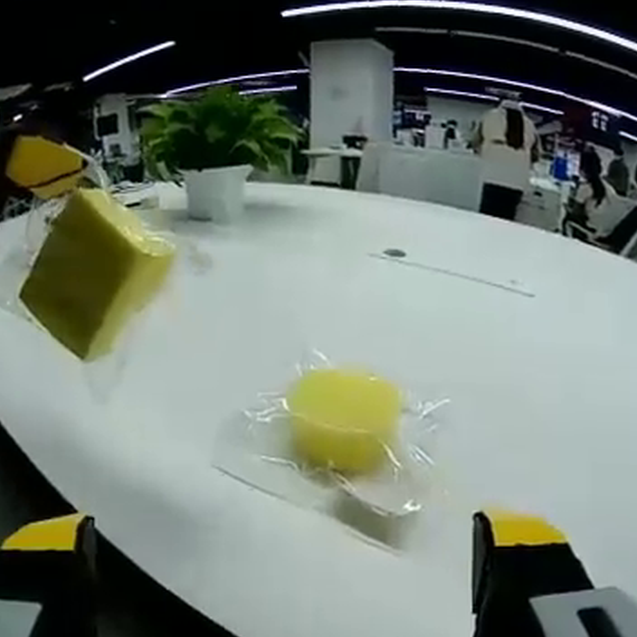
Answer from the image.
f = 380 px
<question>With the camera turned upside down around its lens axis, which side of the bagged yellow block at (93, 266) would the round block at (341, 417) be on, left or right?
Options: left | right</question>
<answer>left</answer>
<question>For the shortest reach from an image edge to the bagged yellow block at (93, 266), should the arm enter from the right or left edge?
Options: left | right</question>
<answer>left</answer>
